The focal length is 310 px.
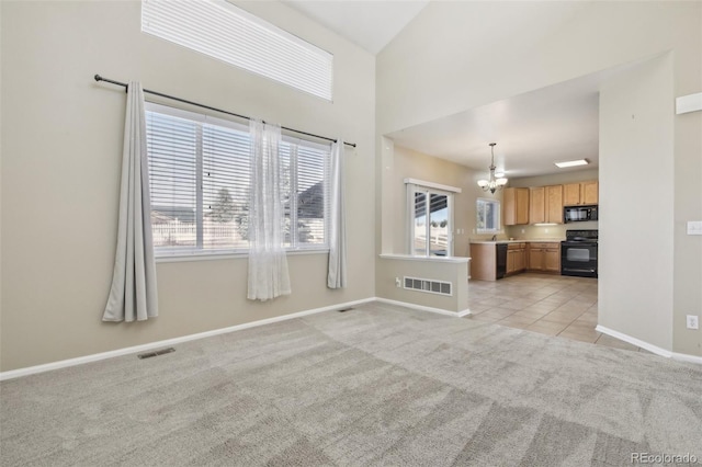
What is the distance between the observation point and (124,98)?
9.86 ft

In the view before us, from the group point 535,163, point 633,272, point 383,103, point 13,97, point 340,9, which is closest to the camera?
point 13,97

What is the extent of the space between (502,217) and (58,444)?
9877 millimetres

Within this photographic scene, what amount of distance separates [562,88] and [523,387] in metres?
3.20

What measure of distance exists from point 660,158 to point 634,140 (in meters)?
0.36

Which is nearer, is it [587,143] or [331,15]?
[331,15]

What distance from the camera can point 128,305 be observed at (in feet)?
9.52

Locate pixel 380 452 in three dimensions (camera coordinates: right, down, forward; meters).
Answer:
(0.15, 1.15, 1.65)

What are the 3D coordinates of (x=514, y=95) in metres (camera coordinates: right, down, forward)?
(1.94, -1.63, 3.71)

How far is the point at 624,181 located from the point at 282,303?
419 centimetres

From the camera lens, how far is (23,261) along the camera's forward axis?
101 inches

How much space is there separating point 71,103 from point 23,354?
2167mm

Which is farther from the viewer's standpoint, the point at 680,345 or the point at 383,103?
the point at 383,103

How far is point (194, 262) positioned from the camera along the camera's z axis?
343 cm

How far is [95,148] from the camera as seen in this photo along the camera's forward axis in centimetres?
287

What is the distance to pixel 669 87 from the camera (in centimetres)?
288

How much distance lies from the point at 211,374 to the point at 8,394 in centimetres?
137

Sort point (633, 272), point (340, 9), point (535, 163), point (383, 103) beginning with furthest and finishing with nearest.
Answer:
point (535, 163) → point (383, 103) → point (340, 9) → point (633, 272)

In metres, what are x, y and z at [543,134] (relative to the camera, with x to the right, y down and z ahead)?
(3.24, -1.67, 5.27)

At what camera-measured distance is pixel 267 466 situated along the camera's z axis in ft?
5.08

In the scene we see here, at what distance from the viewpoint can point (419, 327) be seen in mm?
3838

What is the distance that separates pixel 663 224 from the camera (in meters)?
2.97

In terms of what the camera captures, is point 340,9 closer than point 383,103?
Yes
